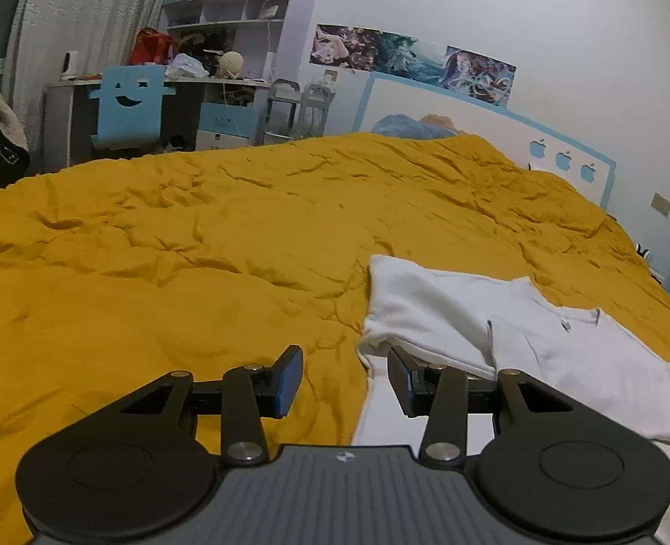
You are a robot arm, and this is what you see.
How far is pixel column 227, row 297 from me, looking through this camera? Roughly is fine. The z-distance from the camera to pixel column 227, row 297 is 11 in.
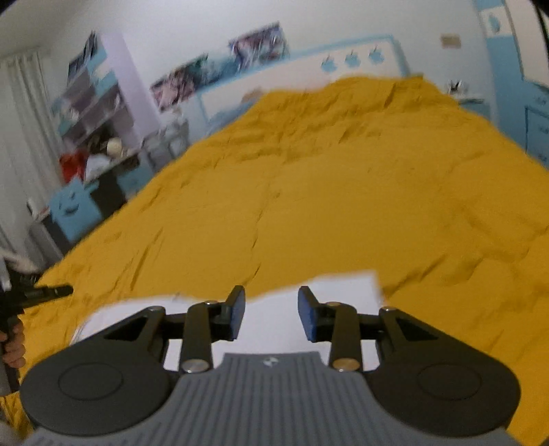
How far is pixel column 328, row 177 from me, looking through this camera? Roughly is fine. The z-distance from the camera to pixel column 328, row 177 is 22 in.
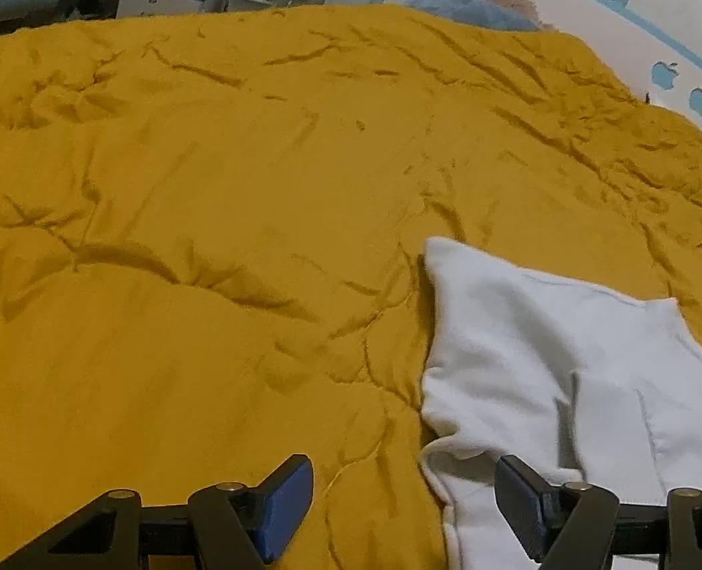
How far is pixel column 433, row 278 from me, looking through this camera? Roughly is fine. The z-distance from the camera to pixel column 433, row 278 is 11 in.
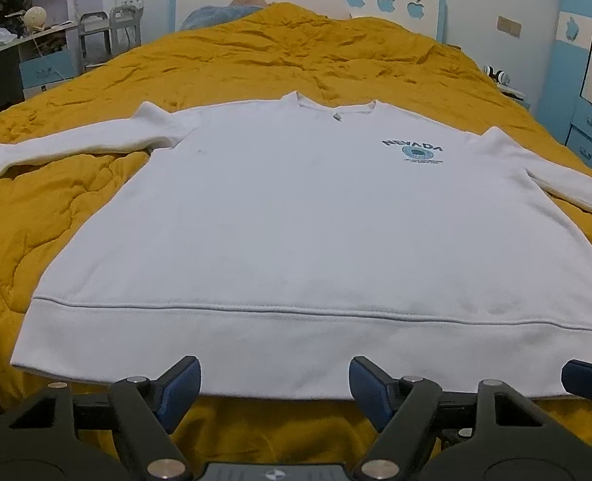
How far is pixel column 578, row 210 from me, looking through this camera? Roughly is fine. The z-distance from the camera to pixel column 578, row 210 is 16 in.
